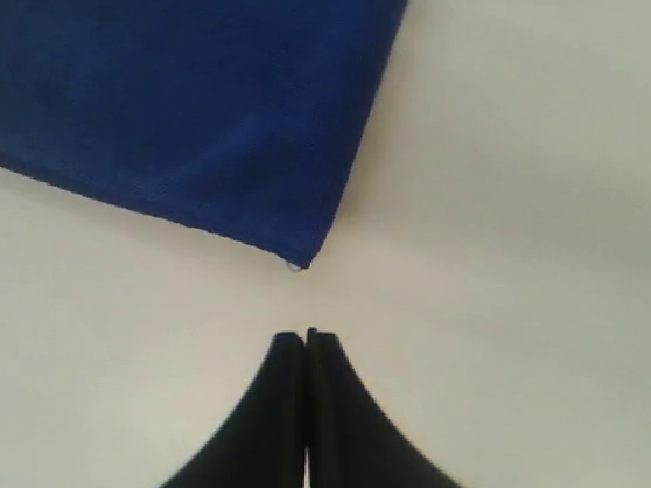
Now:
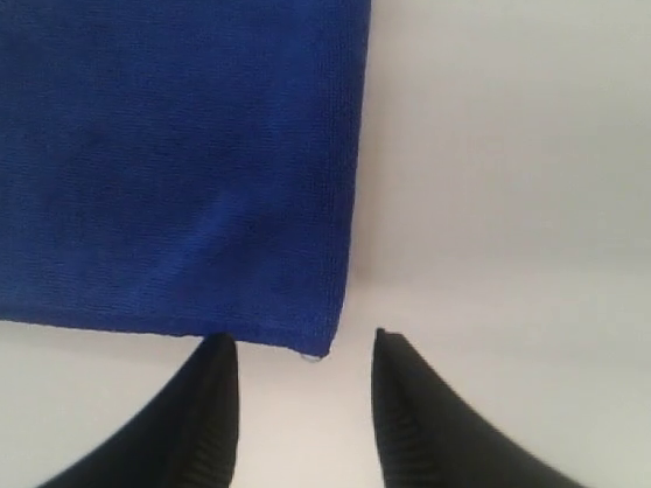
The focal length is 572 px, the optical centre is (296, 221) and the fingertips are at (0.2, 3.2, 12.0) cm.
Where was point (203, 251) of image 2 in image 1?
[226, 159]
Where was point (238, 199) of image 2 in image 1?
[266, 123]
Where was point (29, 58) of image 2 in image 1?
out of view
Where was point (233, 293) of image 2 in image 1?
[242, 201]
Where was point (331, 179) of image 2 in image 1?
[345, 122]
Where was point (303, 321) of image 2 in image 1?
[295, 237]
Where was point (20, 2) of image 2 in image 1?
out of view
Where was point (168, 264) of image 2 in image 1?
[194, 163]
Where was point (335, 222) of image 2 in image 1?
[338, 161]
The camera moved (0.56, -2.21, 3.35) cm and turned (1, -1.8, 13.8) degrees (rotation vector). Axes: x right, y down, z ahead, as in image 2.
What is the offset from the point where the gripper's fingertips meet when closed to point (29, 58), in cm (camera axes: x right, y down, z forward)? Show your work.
Match in image 1: out of view, so can't triangulate
Depth by eye ≈ 19.7 cm
Right of the camera = (x - centre x) × depth / focal length = (29 - 296) × 19.7 / 572 = -9.2 cm
Down from the camera = (y - centre y) × depth / focal length = (58 - 221) × 19.7 / 572 = -5.6 cm
From the fingertips = (right, down, depth) - fingertips = (-9.2, -5.6, 19.7) - (0.2, 3.2, 12.0) = (-9.4, -8.8, 7.7) cm
Between the fingers? no
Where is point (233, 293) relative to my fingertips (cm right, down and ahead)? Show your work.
Match in image 1: (242, 201)
Lens distortion: small
With the camera's turn undone = (242, 201) rotated by (-1, 1.8, -13.8) degrees = (258, 222)
Parallax in y = 222 - 293 = -71 px
Pixels from centre = 222 - 221 = 1 px
Depth = (focal length × move down - pixels from centre × move ahead) / parallax = (572 × (-2.21) - 1 × 3.35) / (-71) = (-1264.12 - 3.35) / (-71) = -1267.47 / (-71) = 17.9 cm
Right of the camera = (x - centre x) × depth / focal length = (233 - 296) × 17.9 / 572 = -2.0 cm
Down from the camera = (y - centre y) × depth / focal length = (293 - 221) × 17.9 / 572 = 2.3 cm
From the fingertips = (right, down, depth) - fingertips = (-2.0, 2.3, 17.9) - (0.2, 3.2, 12.0) = (-2.2, -0.9, 5.9) cm
Between the fingers? no
